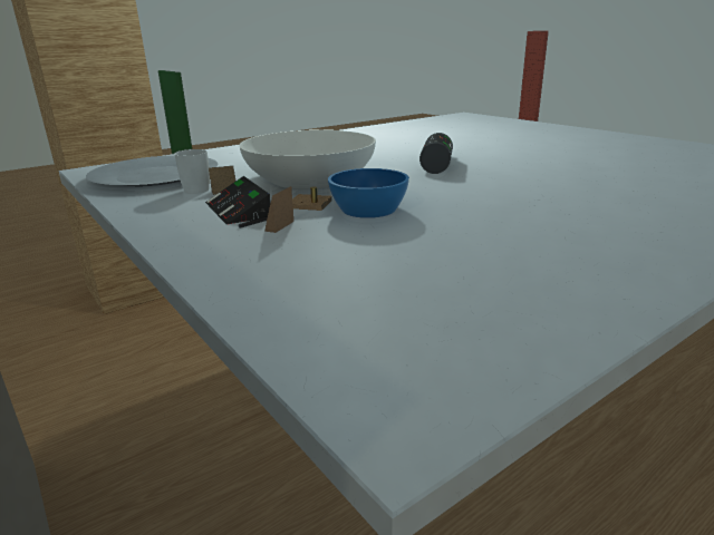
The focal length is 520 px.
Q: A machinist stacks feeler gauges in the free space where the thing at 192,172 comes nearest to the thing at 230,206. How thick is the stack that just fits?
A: Approximately 0.060 m.
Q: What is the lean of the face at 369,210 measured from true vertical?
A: Approximately 29 degrees.
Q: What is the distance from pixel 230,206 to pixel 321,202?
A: Approximately 0.146 m.
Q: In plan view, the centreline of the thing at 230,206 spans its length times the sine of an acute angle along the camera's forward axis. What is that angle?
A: Approximately 62 degrees.
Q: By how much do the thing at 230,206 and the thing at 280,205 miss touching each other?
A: Approximately 0.028 m.
